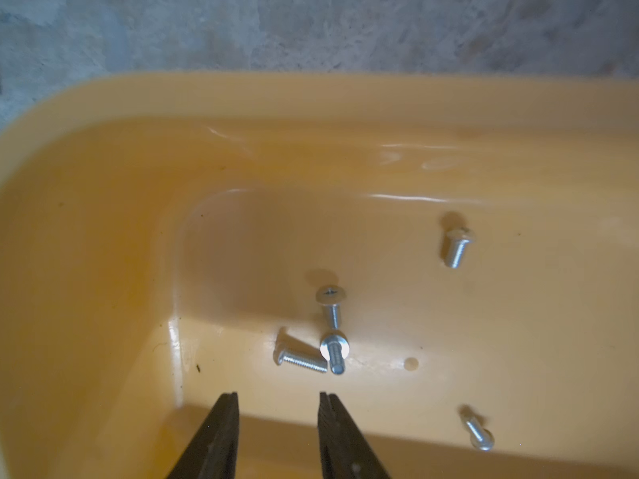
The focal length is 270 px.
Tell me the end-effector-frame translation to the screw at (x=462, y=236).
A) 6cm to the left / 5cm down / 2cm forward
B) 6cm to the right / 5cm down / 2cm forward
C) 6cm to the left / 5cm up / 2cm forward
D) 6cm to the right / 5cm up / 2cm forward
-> D
